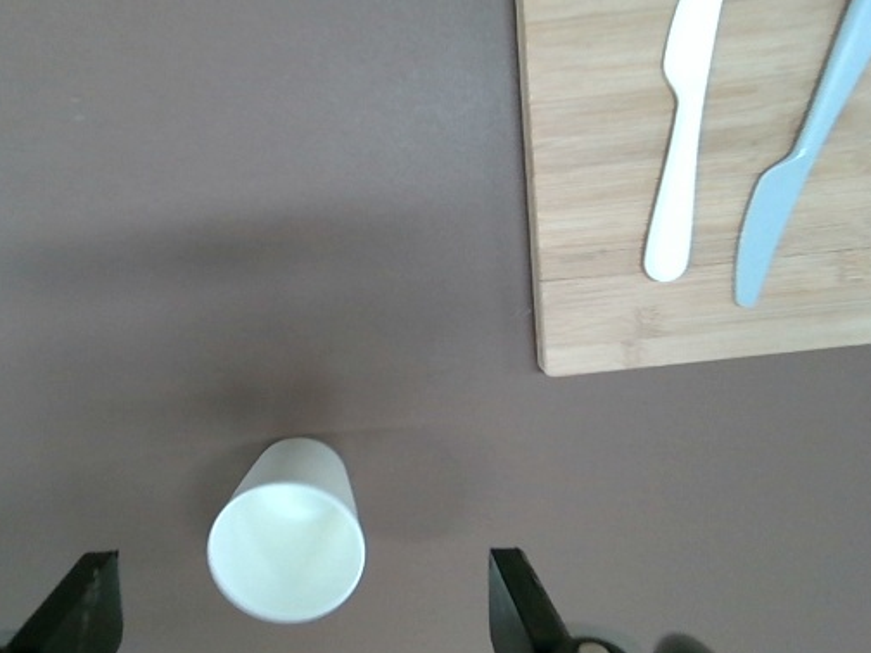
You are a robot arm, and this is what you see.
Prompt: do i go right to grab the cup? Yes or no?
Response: No

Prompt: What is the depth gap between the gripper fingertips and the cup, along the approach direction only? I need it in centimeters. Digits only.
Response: 20.6

